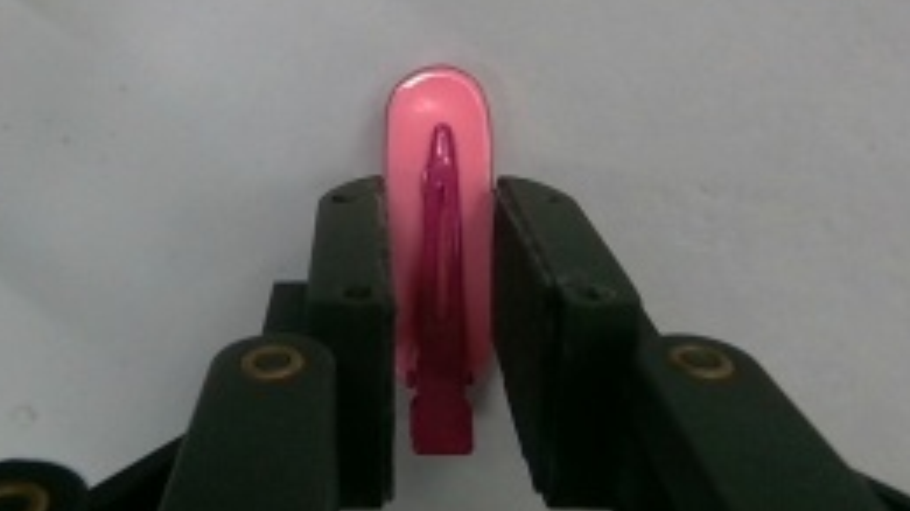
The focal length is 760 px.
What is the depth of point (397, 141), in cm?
9.1
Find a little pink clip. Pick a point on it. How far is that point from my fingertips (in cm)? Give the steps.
Where the fingertips would meet: pixel (440, 246), depth: about 11.2 cm
Little pink clip: pixel (439, 176), depth: about 9.0 cm
Forward = object depth - fingertip depth = 9.0 - 11.2 = -2.2 cm
Right of the fingertips: about -0.2 cm
Down from the fingertips: about -1.0 cm
Straight-line distance = sqrt(forward^2 + right^2 + down^2) = sqrt((-2.2)^2 + (-0.2)^2 + (-1.0)^2) = 2.4 cm
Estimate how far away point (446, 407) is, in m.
0.091
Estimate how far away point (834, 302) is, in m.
0.108
